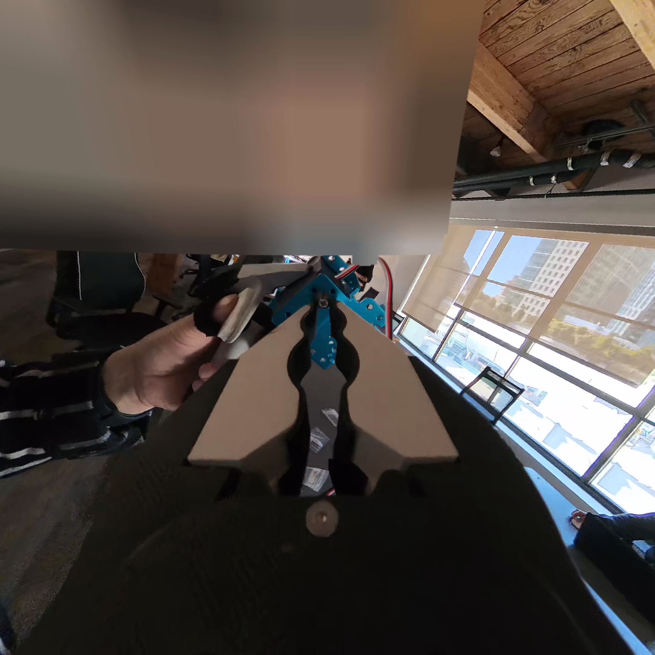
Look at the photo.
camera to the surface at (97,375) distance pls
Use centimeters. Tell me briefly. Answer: From where the picture was taken, the surface at (97,375) is about 21.3 cm away.
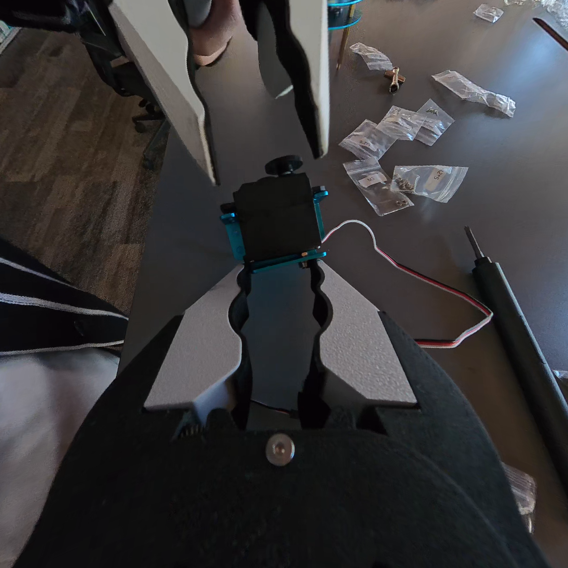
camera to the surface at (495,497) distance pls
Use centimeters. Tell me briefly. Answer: From where the picture was taken, the surface at (495,497) is about 4.7 cm away.
